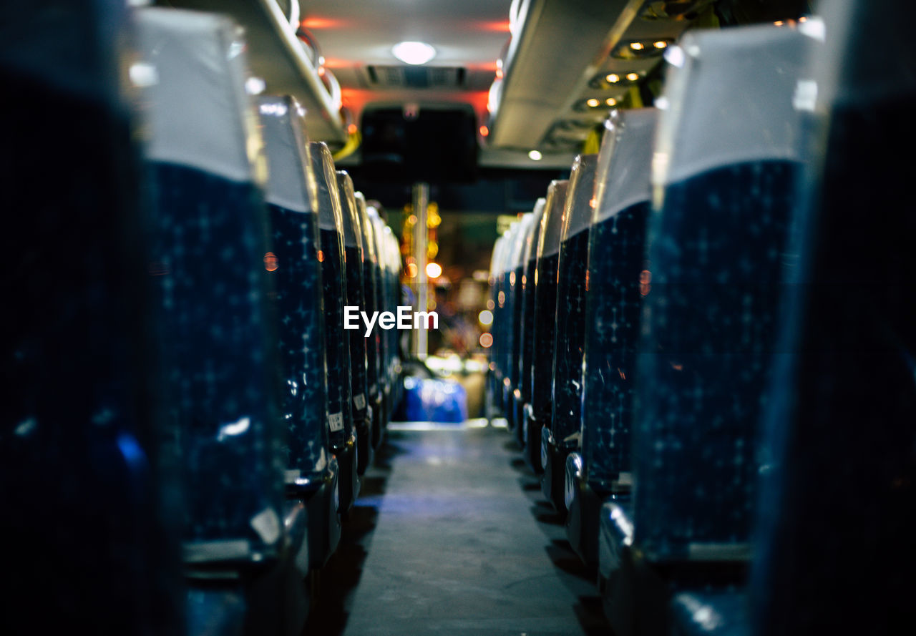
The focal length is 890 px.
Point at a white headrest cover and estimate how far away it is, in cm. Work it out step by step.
Location: (729, 101)
Opposite edges: (653, 183), (797, 31)
Apparent span = √((797 - 653)² + (183 - 31)²) = 209 px
True span ≈ 27.1 cm
Depth = focal length × true span / apparent span = 890 × 27.1 / 209 = 115.4 cm
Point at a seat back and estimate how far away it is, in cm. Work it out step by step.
Location: (216, 284)
Opposite edges: (189, 13), (239, 558)
Apparent span = √((239 - 189)² + (558 - 13)²) = 547 px
True span ≈ 72.4 cm
Depth = focal length × true span / apparent span = 890 × 72.4 / 547 = 117.8 cm
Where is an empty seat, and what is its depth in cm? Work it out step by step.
Location: (715, 287)
Opposite edges: (681, 557), (744, 30)
Apparent span = √((744 - 681)² + (557 - 30)²) = 531 px
True span ≈ 71.7 cm
Depth = focal length × true span / apparent span = 890 × 71.7 / 531 = 120.2 cm
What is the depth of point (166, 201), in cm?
117.2
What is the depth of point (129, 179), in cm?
86.2
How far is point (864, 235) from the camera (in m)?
0.881
